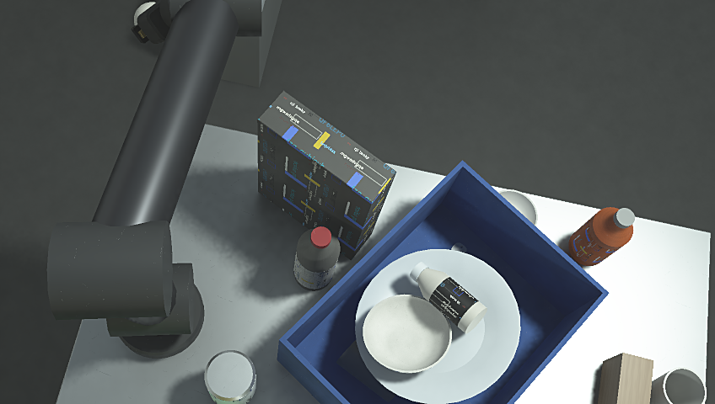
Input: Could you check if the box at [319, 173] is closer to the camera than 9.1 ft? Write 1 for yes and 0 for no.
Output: 1
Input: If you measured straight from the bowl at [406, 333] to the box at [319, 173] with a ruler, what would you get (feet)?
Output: 1.0 ft
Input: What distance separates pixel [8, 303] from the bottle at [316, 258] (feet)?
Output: 4.2 ft
